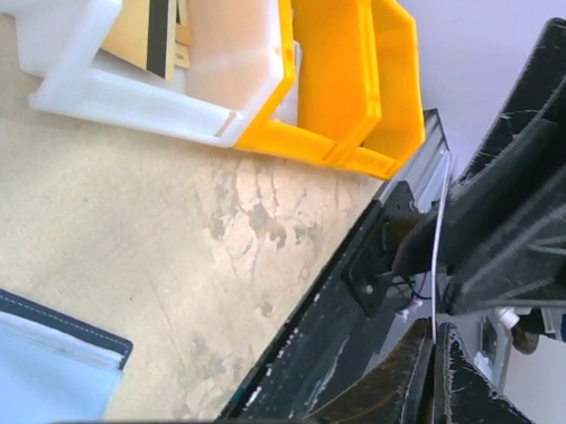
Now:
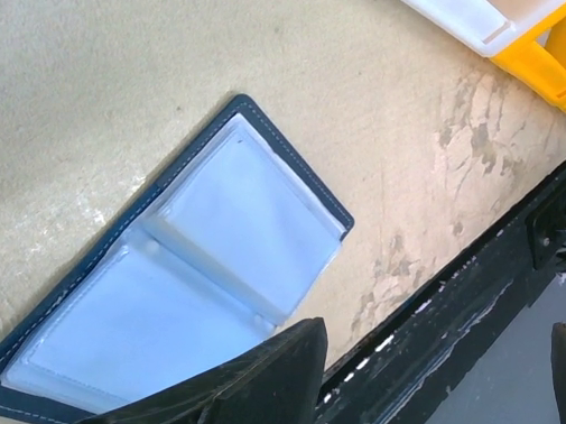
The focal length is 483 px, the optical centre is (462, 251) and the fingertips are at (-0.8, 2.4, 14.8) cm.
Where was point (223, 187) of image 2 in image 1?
out of view
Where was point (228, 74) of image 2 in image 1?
out of view
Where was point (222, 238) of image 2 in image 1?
out of view
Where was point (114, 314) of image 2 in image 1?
out of view
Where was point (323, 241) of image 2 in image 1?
[95, 378]
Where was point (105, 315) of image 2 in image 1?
out of view
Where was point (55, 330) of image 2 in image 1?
out of view
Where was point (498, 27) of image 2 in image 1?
[224, 119]
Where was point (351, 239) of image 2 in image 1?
[136, 362]
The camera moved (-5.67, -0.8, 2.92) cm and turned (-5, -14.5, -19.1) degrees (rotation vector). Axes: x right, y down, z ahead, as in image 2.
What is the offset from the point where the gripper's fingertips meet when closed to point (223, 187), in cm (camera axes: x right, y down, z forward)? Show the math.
Same point in image 1: out of view, so can't triangulate
Depth by eye ≈ 22.1 cm
Right of the camera = (x − centre x) × depth ÷ focal length = (223 − 462) × 22.1 ÷ 483 = -10.9 cm
Down from the camera = (y − centre y) × depth ÷ focal length = (187 − 251) × 22.1 ÷ 483 = -2.9 cm
From the fingertips = (right, down, depth) − fingertips = (-10.9, -2.9, 22.1) − (-0.8, 2.4, 14.8) = (-10.1, -5.3, 7.3) cm
Between the fingers? no
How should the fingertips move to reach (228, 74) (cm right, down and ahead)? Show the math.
Same point in image 1: out of view, so can't triangulate
Depth by eye ≈ 21.9 cm
Right of the camera ≈ -10.8 cm
Down from the camera ≈ -8.1 cm
From the fingertips = (right, down, depth) − fingertips = (-10.8, -8.1, 21.9) − (-0.8, 2.4, 14.8) = (-10.0, -10.5, 7.1) cm
Between the fingers? no
